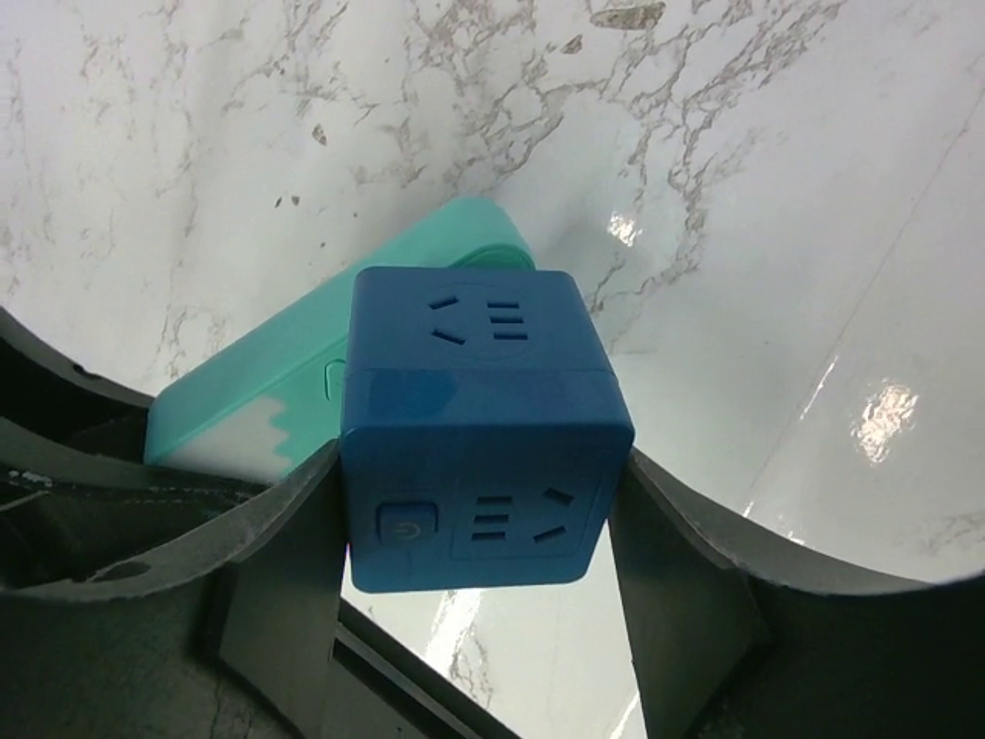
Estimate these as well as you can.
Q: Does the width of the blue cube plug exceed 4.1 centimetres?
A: Yes.
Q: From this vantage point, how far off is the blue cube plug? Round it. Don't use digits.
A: Twelve centimetres.
